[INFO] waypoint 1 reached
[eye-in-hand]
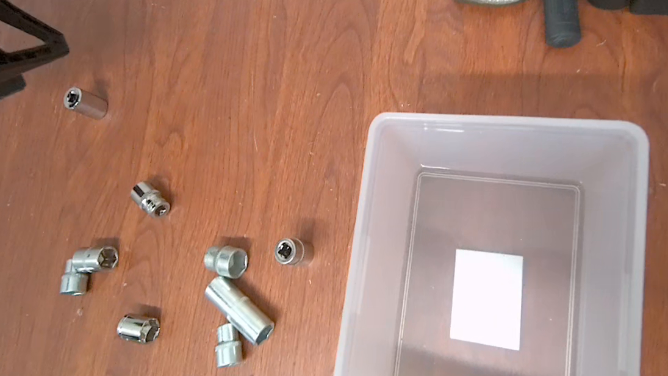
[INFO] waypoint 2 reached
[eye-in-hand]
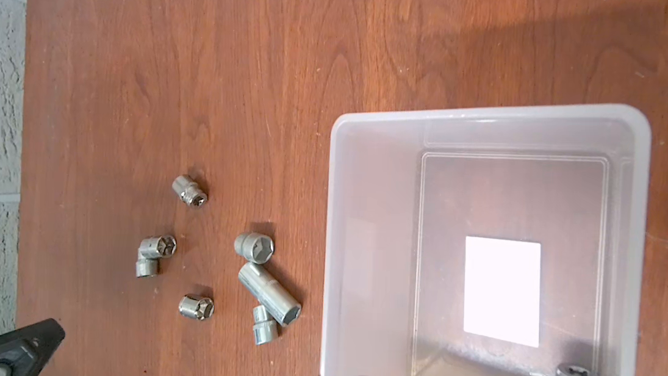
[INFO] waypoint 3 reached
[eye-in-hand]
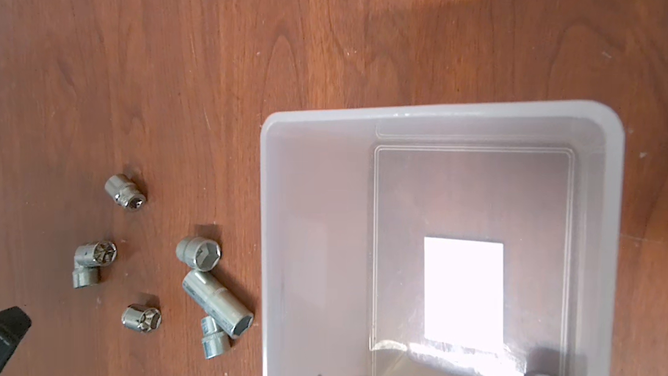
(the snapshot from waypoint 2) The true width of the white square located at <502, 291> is 36 mm.
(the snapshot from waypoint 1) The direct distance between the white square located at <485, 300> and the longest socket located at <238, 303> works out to 152 mm.
